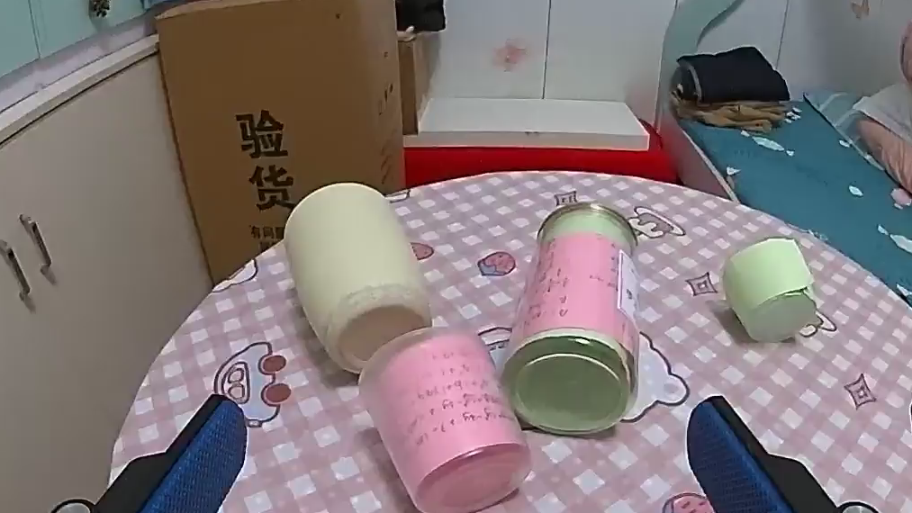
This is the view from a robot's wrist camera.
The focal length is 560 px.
Getting the small green cup near x=770, y=286 to the tall pink-and-green jar means moving it which way on screen, right or left?
=> Left
If a person carried the cardboard box near x=288, y=115 to the small green cup near x=770, y=286, would they be moving it farther from the camera or closer to the camera?
=> Closer
In the frame, which way do you look from the cardboard box near x=288, y=115 to find the small green cup near x=770, y=286: down or up?
=> Down
Does sliding the cardboard box near x=288, y=115 across to the tall pink-and-green jar bring it closer to the camera or take it farther from the camera?
=> Closer
Which horizontal direction in the frame leads the cardboard box near x=288, y=115 to the pink cup near x=450, y=418?
=> Right
Is the 0.09 metres finger gap wide enough to fit the tall pink-and-green jar?
=> Yes
